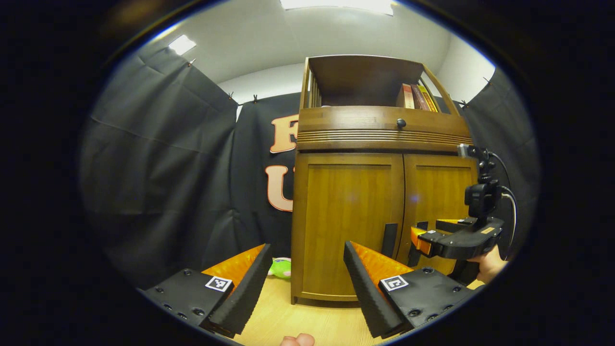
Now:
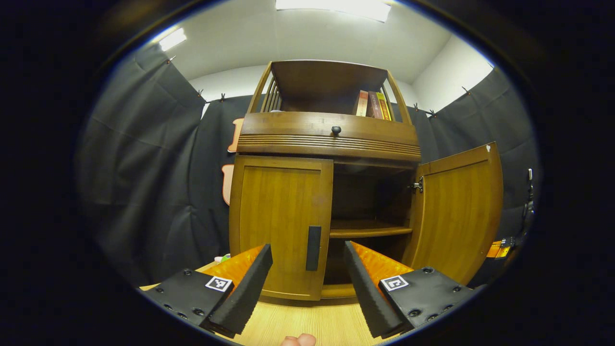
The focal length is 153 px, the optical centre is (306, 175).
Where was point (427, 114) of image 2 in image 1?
[460, 105]
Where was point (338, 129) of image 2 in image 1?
[402, 122]
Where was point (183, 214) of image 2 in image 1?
[225, 218]
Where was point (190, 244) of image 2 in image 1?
[232, 248]
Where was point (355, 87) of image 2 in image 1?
[395, 80]
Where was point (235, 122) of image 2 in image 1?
[274, 122]
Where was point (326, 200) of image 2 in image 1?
[398, 196]
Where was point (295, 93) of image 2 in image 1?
[335, 89]
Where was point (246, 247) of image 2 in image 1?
[311, 252]
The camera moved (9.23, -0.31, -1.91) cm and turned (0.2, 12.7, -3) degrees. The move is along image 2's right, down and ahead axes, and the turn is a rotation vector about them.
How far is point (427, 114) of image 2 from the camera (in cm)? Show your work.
In image 1: (460, 105)
Lens distortion: too large to triangulate
Estimated depth ≈ 92.5 cm
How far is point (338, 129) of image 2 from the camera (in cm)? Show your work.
In image 1: (402, 122)
Lens distortion: too large to triangulate
Estimated depth ≈ 37.9 cm
